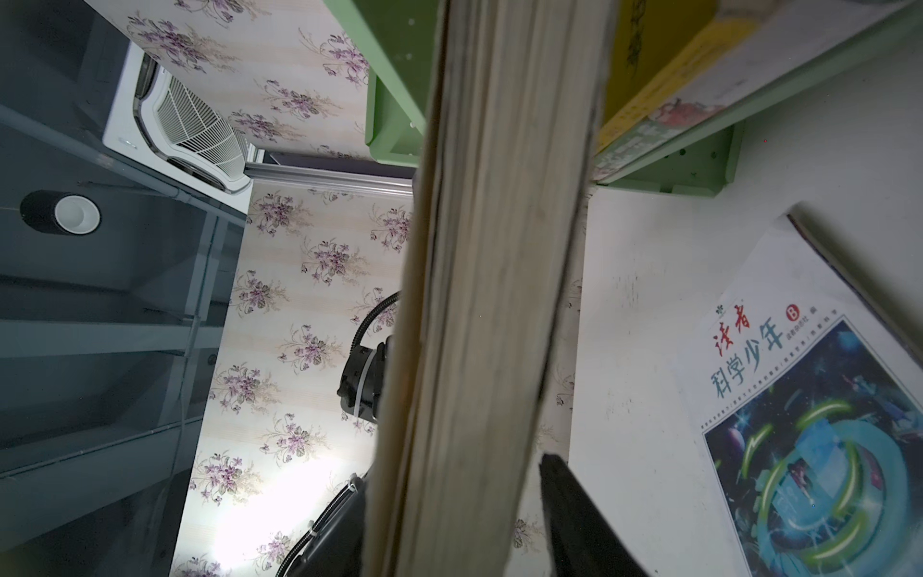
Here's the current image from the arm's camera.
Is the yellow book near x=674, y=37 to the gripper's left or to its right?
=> Right, no doubt.
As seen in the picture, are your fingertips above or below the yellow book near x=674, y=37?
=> In the picture, the fingertips are below the yellow book near x=674, y=37.
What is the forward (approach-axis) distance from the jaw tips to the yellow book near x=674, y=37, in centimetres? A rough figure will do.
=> Around 6 centimetres to go.
